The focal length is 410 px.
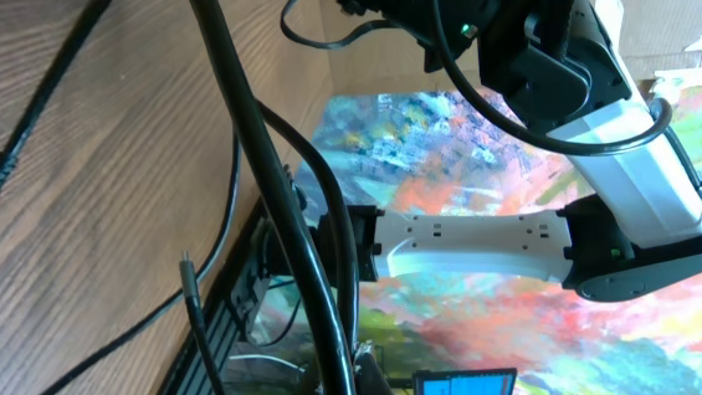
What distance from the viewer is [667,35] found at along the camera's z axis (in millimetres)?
803

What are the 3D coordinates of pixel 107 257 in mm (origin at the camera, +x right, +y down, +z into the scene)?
(-178, 44, 289)

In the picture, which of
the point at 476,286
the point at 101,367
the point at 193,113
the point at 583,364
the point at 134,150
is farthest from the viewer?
the point at 583,364

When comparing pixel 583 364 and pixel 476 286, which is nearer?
pixel 476 286

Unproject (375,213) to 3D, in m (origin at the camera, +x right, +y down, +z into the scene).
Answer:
(0.027, 0.017, 0.452)

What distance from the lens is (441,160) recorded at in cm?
103.8

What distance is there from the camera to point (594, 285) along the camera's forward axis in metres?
0.396

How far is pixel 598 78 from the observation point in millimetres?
240

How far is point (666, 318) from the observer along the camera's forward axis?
118.2cm

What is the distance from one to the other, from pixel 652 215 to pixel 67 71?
451 millimetres

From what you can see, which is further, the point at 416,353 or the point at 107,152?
the point at 416,353

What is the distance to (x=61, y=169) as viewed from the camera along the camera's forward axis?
9.92 inches

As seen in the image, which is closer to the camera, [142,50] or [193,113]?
[142,50]

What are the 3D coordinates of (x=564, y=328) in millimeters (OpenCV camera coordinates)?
(668, 410, 1258)

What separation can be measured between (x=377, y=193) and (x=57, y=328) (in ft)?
2.932

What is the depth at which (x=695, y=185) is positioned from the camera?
0.327m

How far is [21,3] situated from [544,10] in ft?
0.954

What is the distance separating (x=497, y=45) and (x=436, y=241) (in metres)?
0.243

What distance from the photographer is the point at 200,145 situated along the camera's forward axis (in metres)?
0.410

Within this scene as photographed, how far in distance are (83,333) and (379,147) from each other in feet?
2.767

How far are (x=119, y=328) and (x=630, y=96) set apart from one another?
389mm

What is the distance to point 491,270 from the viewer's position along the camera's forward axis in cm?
43.0

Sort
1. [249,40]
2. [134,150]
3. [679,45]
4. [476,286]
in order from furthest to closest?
1. [476,286]
2. [679,45]
3. [249,40]
4. [134,150]
